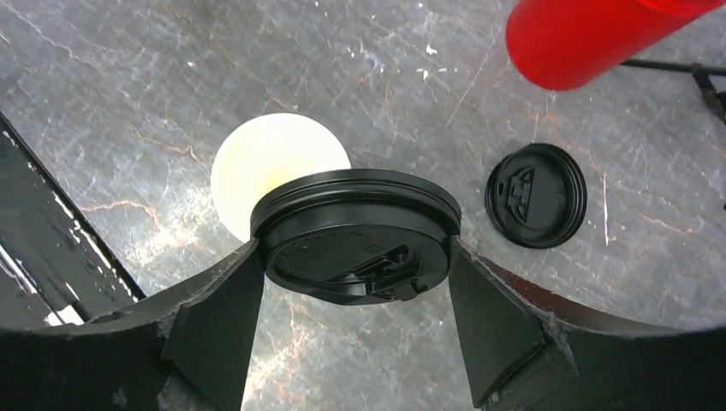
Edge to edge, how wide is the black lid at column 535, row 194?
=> Somewhere near 9.4 cm.
